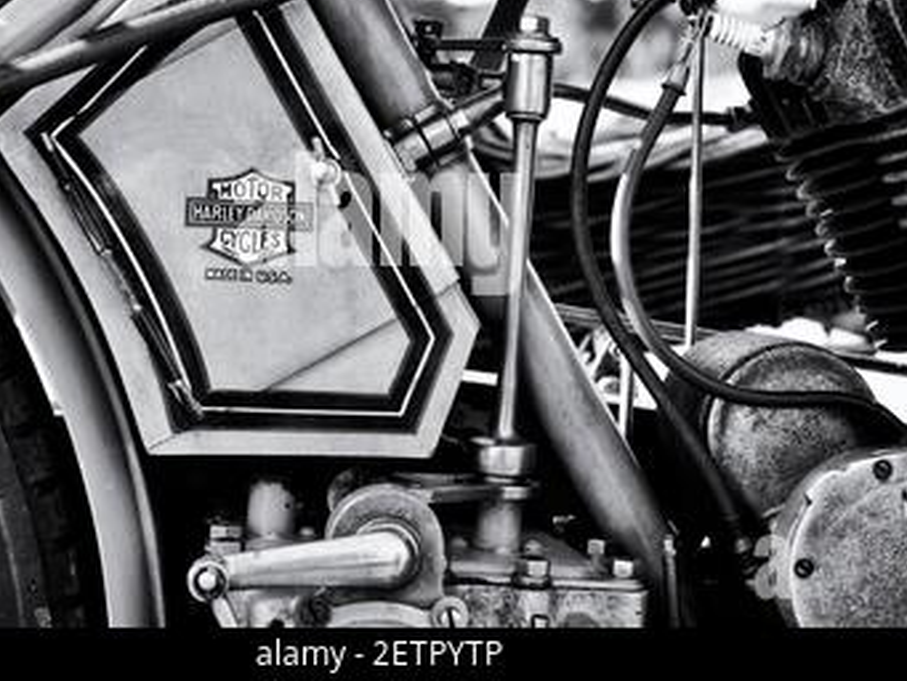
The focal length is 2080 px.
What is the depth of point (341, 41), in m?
1.028
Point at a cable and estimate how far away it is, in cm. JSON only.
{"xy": [597, 283], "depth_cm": 101.0}
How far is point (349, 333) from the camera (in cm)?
99.2
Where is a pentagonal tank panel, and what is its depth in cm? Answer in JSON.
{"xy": [248, 238], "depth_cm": 98.8}
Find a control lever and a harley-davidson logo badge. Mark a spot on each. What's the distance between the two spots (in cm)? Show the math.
Control lever: pixel (344, 554), depth: about 96.8 cm
Harley-davidson logo badge: pixel (251, 216), depth: about 98.7 cm
Gap in the image plane: about 16.3 cm
Depth gap = 98.7 - 96.8 = 1.9 cm
Total distance = sqrt(gap in the image plane^2 + depth gap^2) = sqrt(16.3^2 + 1.9^2) = 16.4 cm
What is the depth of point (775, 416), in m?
1.050
